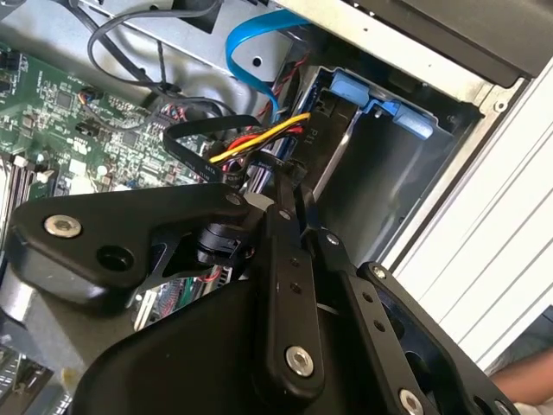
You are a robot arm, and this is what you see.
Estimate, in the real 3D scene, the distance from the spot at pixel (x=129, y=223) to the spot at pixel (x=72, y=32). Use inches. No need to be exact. 11 inches.
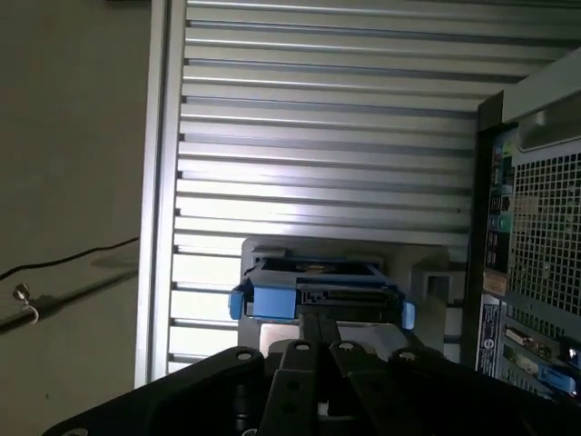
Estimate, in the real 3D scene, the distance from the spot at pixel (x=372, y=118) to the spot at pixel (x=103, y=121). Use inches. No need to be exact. 44 inches.
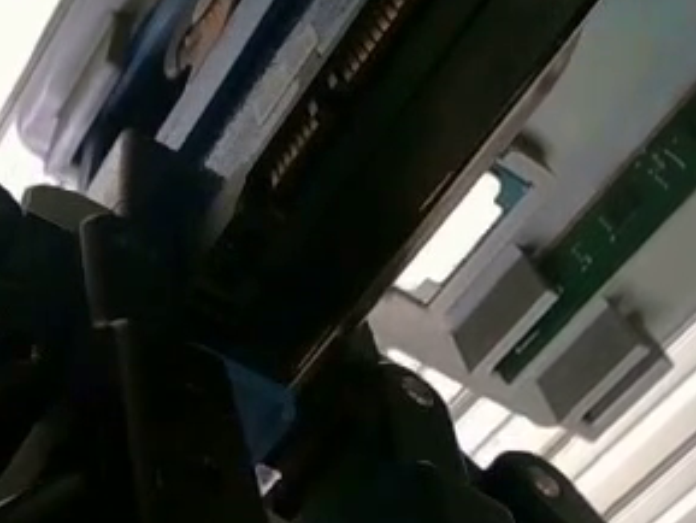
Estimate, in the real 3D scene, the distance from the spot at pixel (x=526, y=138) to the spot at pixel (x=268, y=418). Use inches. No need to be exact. 7 inches.
